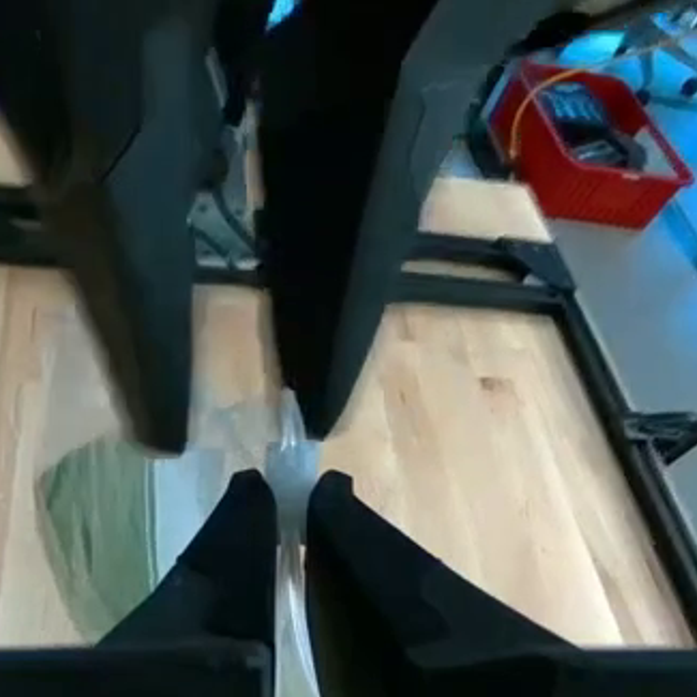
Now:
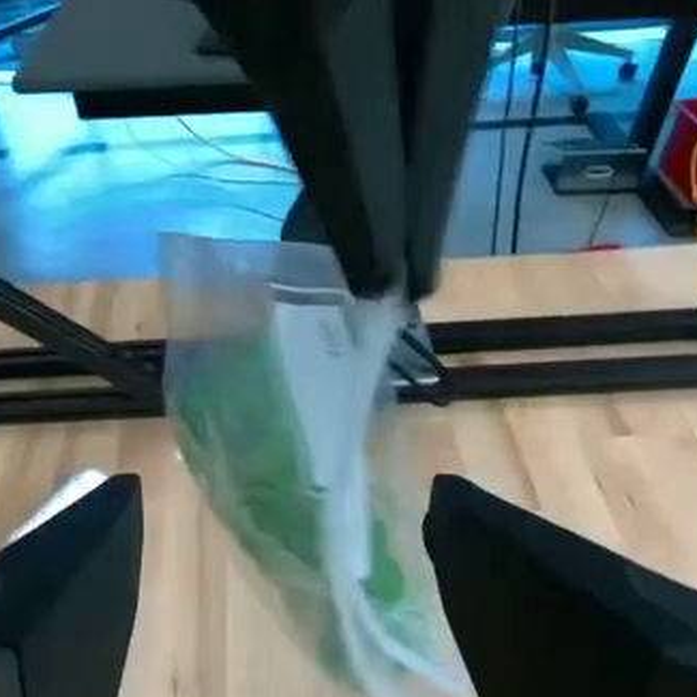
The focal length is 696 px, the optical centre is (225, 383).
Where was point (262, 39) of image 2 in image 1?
moved
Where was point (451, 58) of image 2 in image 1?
moved
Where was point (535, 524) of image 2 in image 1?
on the gripper
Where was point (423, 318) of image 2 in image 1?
[250, 204]
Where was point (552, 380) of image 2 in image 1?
hidden
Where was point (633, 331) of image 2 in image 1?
[434, 250]
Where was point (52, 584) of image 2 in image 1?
on the gripper
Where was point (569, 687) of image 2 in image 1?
on the gripper
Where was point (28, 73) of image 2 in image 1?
out of view
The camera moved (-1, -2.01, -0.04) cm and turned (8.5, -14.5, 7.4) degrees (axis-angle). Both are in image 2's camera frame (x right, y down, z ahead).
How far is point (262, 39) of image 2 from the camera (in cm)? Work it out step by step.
Match in image 1: it moved, so can't triangulate
Depth by eye ≈ 10.9 cm
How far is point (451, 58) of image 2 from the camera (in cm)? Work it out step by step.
Match in image 1: it moved, so can't triangulate
Depth by eye ≈ 9.9 cm
